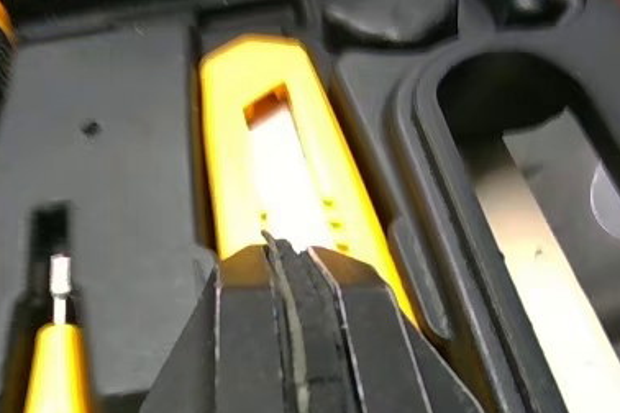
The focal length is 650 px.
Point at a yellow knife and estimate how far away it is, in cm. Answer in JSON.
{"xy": [278, 166], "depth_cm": 12.2}
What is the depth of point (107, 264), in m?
0.112
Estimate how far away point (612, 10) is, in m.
0.126
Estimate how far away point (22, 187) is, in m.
0.123
